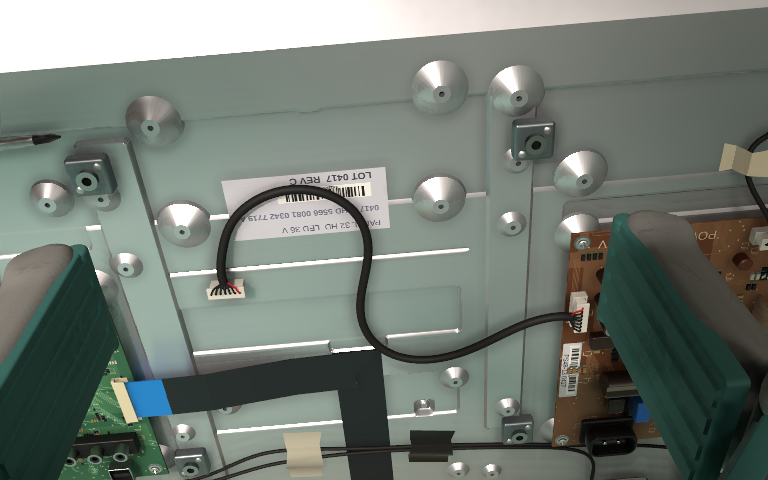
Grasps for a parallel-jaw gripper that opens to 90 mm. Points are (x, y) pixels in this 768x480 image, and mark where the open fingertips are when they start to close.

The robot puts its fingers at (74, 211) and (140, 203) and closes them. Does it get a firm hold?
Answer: No

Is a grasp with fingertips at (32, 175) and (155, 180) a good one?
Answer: Yes

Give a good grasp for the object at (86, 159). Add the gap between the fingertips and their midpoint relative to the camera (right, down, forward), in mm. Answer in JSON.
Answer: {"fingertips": [[53, 185], [139, 179]], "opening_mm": 42, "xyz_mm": [-141, -28, 342]}

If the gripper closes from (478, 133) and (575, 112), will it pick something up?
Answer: Yes

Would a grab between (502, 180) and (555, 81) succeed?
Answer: No

